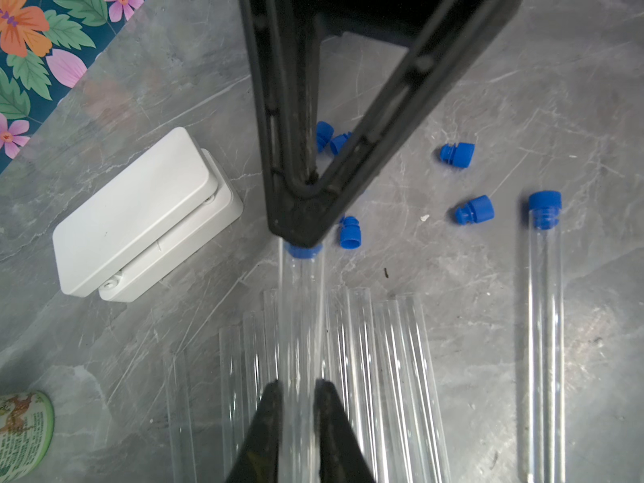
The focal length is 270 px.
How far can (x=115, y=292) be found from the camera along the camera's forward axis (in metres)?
0.216

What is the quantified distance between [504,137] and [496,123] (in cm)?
1.3

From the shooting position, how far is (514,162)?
19.8cm

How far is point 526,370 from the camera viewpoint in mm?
164

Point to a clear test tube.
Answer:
(302, 318)

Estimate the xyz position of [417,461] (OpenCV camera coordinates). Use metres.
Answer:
(0.056, 0.122, 0.163)

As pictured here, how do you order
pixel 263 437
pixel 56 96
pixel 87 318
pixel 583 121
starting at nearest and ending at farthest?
pixel 263 437 → pixel 583 121 → pixel 87 318 → pixel 56 96

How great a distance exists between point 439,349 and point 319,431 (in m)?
0.128

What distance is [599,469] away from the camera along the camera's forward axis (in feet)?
0.483

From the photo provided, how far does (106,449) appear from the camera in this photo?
0.206 m

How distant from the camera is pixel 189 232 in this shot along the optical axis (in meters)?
0.215

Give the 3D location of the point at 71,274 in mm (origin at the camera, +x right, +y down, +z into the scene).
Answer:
(-188, 23, 191)

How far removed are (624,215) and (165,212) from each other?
0.974ft

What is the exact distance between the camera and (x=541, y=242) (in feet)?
0.592

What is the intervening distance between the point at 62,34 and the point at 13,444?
0.454m

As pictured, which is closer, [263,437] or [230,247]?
[263,437]

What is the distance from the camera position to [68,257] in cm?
19.6

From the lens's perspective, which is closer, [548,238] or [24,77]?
[548,238]
